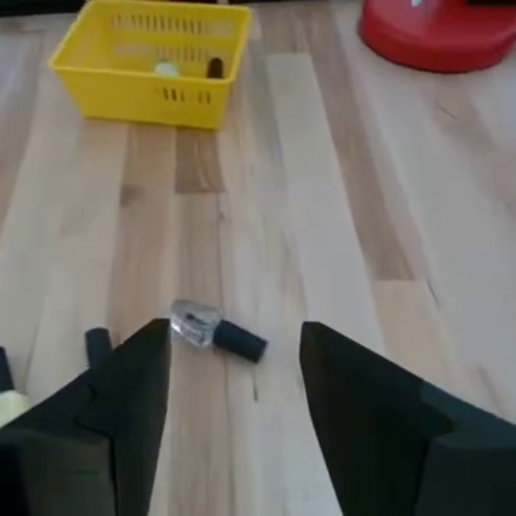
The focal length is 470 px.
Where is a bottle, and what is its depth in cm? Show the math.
Pixel: (199, 324)
Endpoints: (171, 317), (266, 344)
Size in pixels = √((266 − 171)² + (344 − 317)²) = 99 px
Real size ≈ 6.2 cm
Distance = focal length × real size ÷ size in pixels = 470 × 6.2 ÷ 99 = 29.4 cm
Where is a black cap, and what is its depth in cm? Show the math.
Pixel: (235, 338)
Endpoints: (216, 331), (263, 351)
Size in pixels = √((263 − 216)² + (351 − 331)²) = 51 px
Real size ≈ 3.1 cm
Distance = focal length × real size ÷ size in pixels = 470 × 3.1 ÷ 51 = 28.6 cm
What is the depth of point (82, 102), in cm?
40.3
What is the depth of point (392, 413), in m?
0.065
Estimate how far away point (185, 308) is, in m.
0.298
